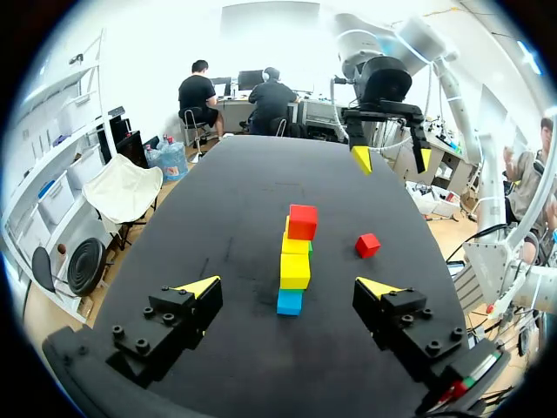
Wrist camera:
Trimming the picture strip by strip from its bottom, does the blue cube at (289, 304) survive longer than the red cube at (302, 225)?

no

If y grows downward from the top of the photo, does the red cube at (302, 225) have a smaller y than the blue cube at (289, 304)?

yes

